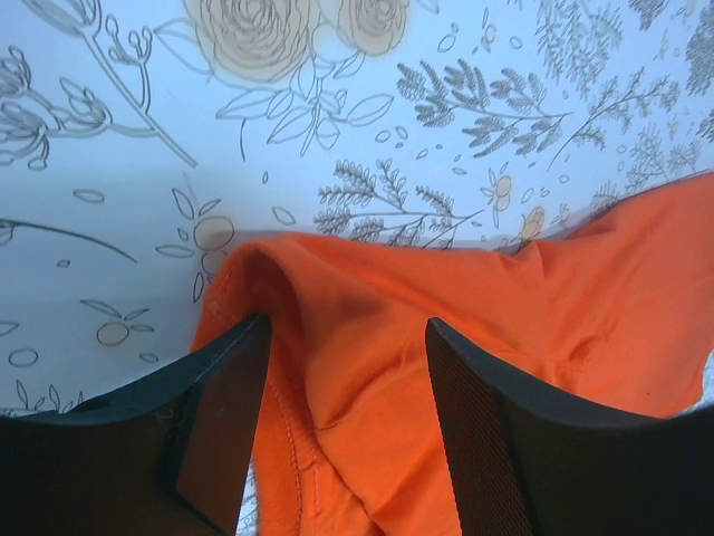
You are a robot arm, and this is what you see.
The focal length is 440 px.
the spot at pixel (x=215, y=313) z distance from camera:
144 millimetres
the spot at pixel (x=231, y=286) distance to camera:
142 millimetres
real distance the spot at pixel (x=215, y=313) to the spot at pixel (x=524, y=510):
107 millimetres
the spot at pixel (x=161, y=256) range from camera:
130 millimetres
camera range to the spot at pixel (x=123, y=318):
130 millimetres
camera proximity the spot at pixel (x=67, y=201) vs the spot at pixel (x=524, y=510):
the spot at pixel (x=524, y=510)
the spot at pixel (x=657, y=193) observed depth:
296 millimetres
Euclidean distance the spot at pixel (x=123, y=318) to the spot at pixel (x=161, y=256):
22 millimetres
